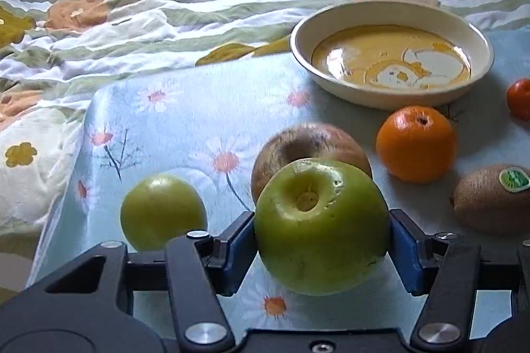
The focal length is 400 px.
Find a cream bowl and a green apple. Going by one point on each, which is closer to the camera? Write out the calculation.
Cream bowl: at (342, 17), depth: about 44.4 cm
Green apple: at (321, 215), depth: about 12.3 cm
Compare the depths: 12.3 < 44.4
Closer: green apple
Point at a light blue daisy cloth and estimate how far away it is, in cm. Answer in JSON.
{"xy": [197, 124], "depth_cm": 33.8}
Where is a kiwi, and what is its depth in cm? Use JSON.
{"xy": [492, 199], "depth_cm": 22.4}
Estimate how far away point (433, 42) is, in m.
0.424
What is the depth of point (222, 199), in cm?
27.2
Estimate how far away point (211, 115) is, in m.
0.348
